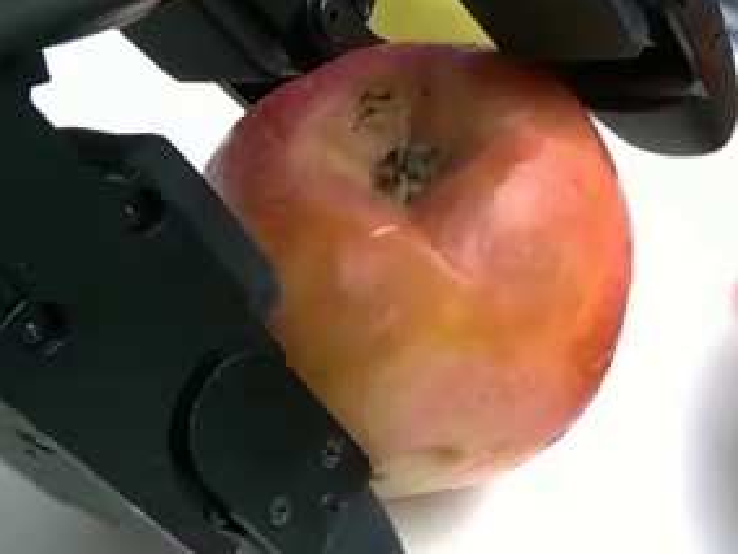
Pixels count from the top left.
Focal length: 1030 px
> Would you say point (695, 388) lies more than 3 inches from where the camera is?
yep
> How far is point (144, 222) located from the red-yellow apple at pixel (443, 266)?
1.6 inches
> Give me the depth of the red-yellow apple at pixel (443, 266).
4.9 inches
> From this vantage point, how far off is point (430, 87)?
5.4 inches
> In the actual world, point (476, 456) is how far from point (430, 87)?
2.0 inches
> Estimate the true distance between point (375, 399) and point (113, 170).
1.9 inches
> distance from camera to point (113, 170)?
3.7 inches
